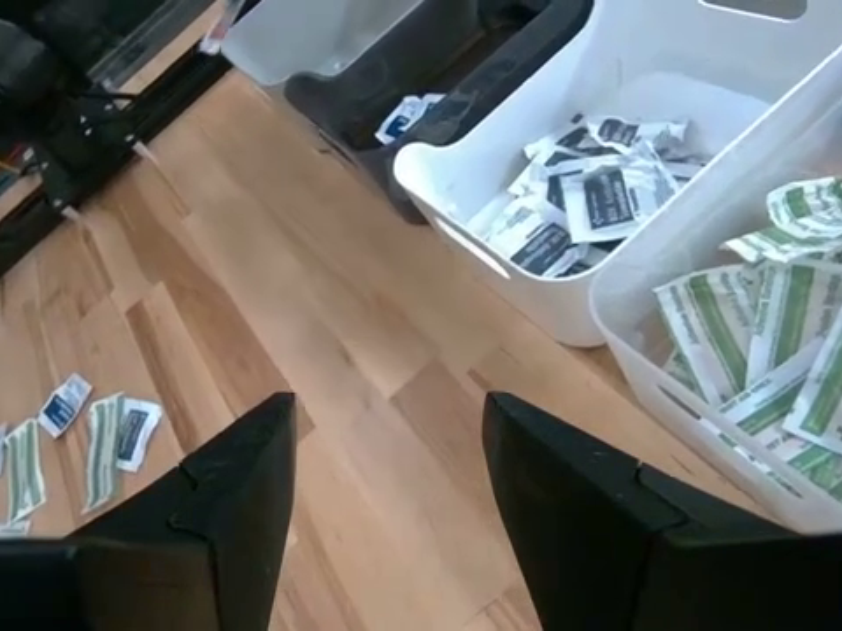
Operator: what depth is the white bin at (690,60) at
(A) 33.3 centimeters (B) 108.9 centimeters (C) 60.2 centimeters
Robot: (A)
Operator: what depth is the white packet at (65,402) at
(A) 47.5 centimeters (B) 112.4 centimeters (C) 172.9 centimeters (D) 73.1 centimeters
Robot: (A)
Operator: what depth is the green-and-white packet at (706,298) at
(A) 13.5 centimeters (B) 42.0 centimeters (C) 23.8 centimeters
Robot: (C)
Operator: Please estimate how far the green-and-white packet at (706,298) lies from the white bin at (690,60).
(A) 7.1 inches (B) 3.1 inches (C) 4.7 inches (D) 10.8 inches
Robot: (A)
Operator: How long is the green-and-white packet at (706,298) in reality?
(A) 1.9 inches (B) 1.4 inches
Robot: (A)
